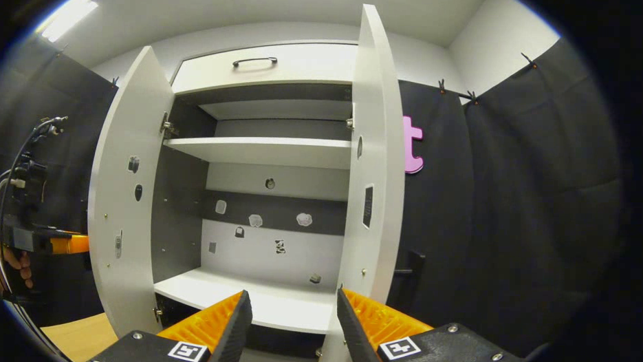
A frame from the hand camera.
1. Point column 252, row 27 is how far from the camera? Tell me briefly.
Along the camera's viewing axis, point column 252, row 27 is 155.7 centimeters out.
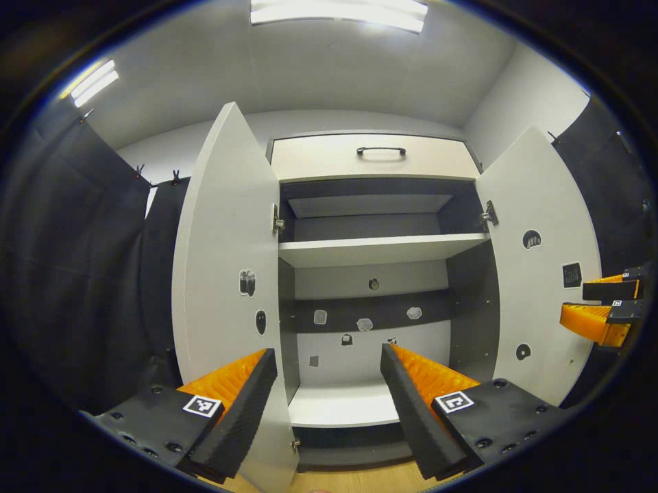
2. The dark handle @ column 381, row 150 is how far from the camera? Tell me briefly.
Along the camera's viewing axis, the dark handle @ column 381, row 150 is 35.7 centimeters out.
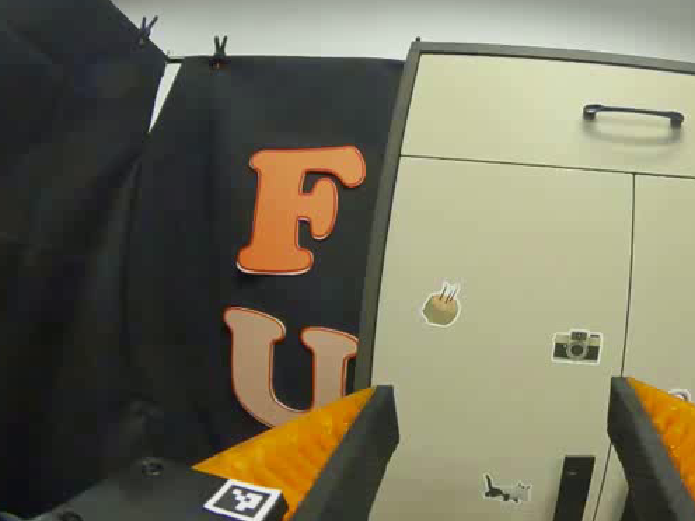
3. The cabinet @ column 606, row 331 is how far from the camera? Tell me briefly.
Along the camera's viewing axis, the cabinet @ column 606, row 331 is 38.4 centimeters out.
